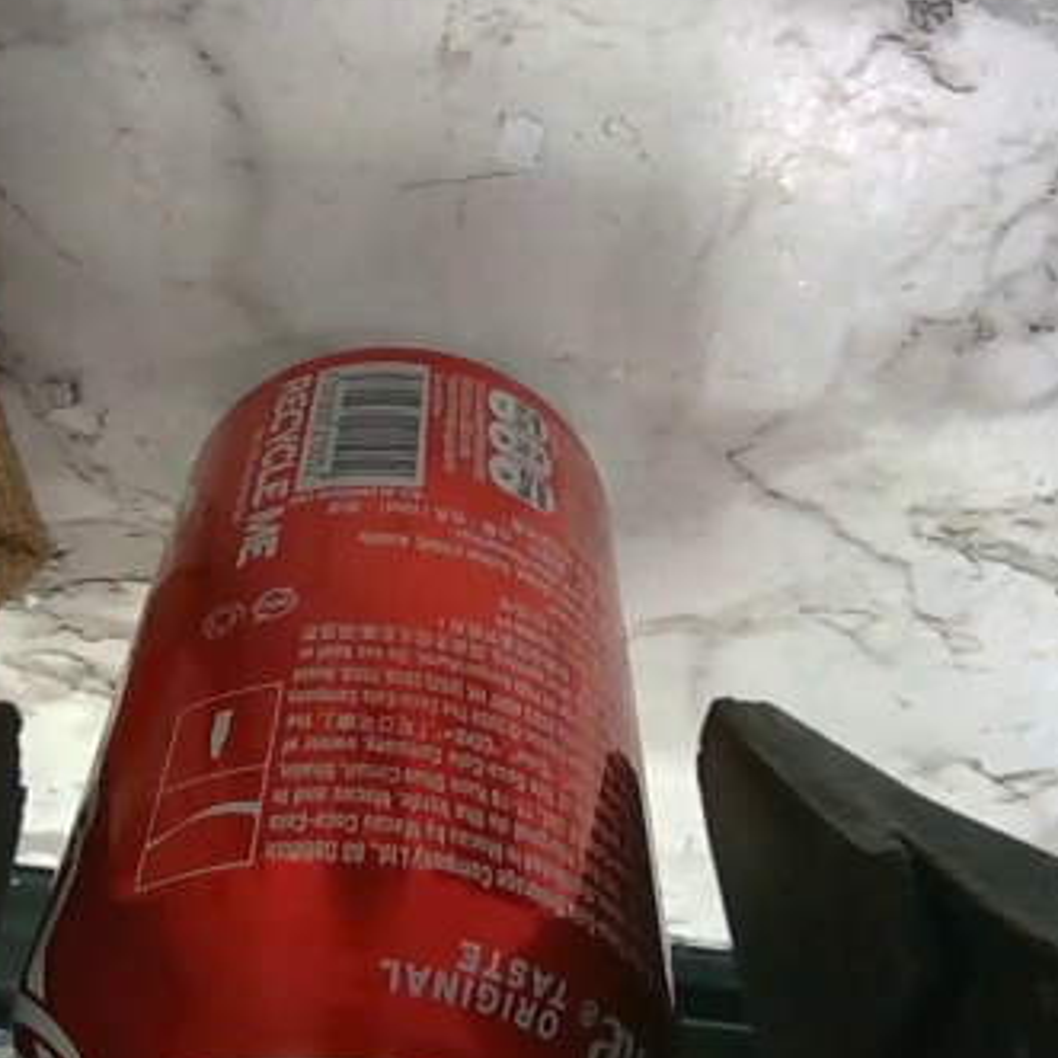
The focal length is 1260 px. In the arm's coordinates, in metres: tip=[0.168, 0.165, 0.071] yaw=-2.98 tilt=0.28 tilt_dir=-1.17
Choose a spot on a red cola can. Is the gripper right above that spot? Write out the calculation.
Red cola can: at (346, 1027)
Going straight down, the gripper lands at: (364, 722)
Offset right in the image: about 0.004 m
Offset up in the image: about 0.012 m (measured parallel to the ground, though from here the point appears below the landing spot)
Image right, in the arm's axes = (cos(yaw), sin(yaw)) = (cos(-2.98), sin(-2.98)) = (-0.987, -0.161)
Image up, in the arm's axes = (-sin(yaw), cos(yaw)) = (0.161, -0.987)
Move = offset right * image right + offset up * image up = 0.004 * (-0.987, -0.161) + 0.012 * (0.161, -0.987) = (-0.002, -0.012) m
Goal = tip + move = (0.168, 0.165) + (-0.002, -0.012) = (0.166, 0.153) m
Length of the move = sqrt((-0.002)^2 + (-0.012)^2) = 0.012 m
Lined up (within 0.02 m)? 0.012 < 0.02, so yes
